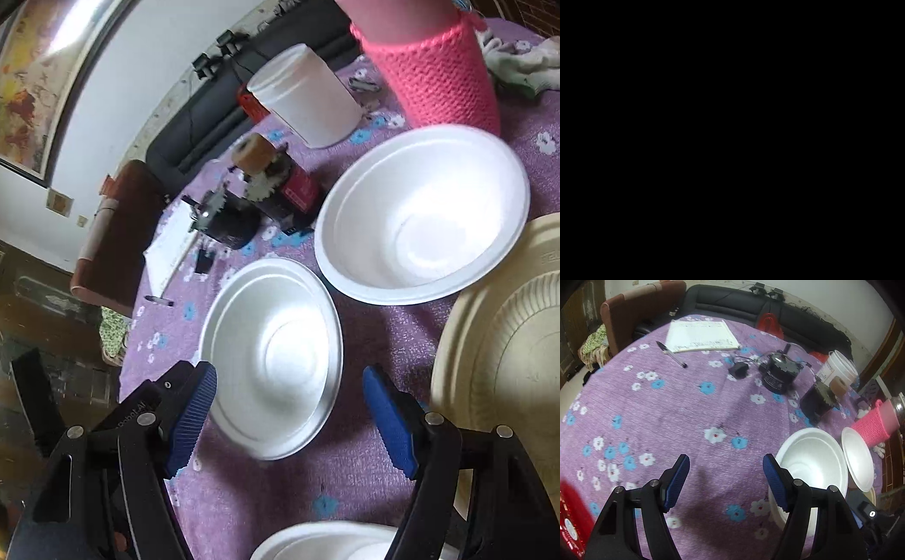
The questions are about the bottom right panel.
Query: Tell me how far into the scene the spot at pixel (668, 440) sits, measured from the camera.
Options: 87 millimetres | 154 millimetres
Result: 154 millimetres
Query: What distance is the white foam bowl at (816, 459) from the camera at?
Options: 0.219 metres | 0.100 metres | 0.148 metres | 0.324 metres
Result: 0.148 metres
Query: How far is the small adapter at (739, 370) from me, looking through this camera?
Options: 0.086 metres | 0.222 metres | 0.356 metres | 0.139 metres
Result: 0.222 metres
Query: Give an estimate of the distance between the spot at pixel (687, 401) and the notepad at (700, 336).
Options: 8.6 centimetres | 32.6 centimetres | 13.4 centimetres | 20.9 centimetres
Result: 20.9 centimetres
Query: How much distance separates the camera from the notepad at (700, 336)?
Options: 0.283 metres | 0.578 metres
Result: 0.283 metres
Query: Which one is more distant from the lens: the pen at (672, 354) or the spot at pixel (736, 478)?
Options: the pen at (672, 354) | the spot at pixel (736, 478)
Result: the pen at (672, 354)
